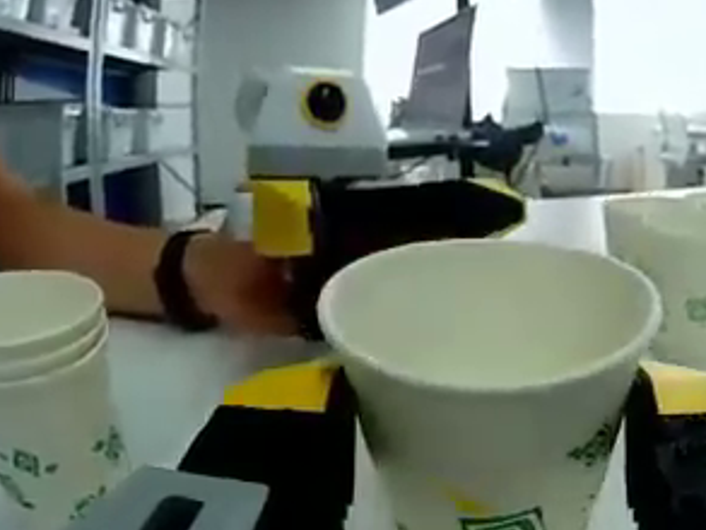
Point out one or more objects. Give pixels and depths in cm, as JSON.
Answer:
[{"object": "cup", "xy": [487, 396], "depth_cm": 7.8}]

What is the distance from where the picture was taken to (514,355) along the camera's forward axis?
130 millimetres

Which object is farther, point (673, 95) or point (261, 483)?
point (673, 95)

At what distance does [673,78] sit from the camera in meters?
4.291

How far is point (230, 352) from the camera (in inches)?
13.23

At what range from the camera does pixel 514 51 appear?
172.30 inches

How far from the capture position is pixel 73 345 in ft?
0.456

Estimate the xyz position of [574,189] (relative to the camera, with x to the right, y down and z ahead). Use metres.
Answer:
(1.496, -0.488, 3.210)

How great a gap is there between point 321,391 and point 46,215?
38.2 cm

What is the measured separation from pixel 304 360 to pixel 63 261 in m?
0.217

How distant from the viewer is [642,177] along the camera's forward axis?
4427mm

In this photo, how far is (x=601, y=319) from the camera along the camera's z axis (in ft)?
0.363

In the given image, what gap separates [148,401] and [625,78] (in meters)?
5.325

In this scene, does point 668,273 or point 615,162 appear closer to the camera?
point 668,273

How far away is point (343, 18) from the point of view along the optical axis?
14.927 feet

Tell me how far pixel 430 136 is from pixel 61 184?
1052mm

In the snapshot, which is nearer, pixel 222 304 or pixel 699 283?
pixel 699 283

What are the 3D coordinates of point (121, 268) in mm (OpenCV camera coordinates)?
(-181, 13, 371)
